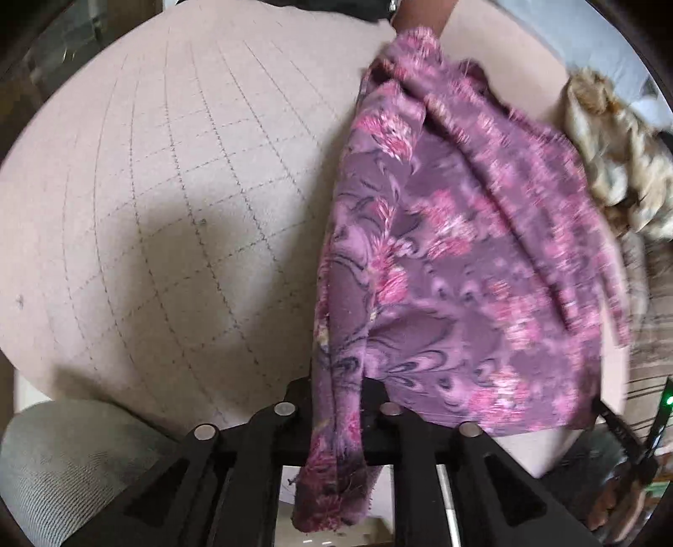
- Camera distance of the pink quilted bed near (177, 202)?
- 5.0 in
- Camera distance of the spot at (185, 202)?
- 5.0 in
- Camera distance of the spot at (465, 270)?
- 5.7 in
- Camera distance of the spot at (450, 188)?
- 6.1 in
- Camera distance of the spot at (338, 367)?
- 2.8 in
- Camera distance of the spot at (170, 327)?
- 4.4 in
